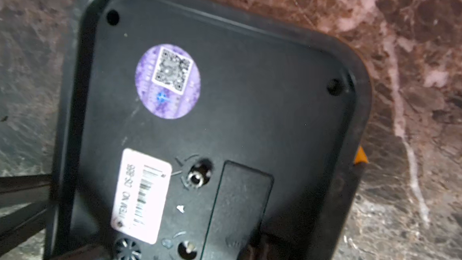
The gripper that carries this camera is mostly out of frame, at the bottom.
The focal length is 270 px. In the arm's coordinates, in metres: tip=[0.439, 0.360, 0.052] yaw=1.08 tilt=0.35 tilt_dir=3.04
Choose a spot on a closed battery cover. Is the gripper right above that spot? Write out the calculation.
Closed battery cover: at (233, 223)
Where the gripper would land: (268, 206)
Error right in the image ≈ -0.010 m
Error up in the image ≈ 0.012 m (measured parallel to the ground, though from here the point appears below the landing spot)
Image right, in the arm's axes = (cos(yaw), sin(yaw)) = (cos(1.08), sin(1.08)) = (0.471, 0.882)
Image up, in the arm's axes = (-sin(yaw), cos(yaw)) = (-0.882, 0.471)
Move = error right × image right + error up × image up = -0.010 × (0.471, 0.882) + 0.012 × (-0.882, 0.471) = (-0.015, -0.003) m
Goal = tip + move = (0.439, 0.360) + (-0.015, -0.003) = (0.424, 0.357) m
Distance to move = √((-0.015)² + (-0.003)²) = 0.015 m
Lined up (within 0.02 m)? 0.015 < 0.02, so yes
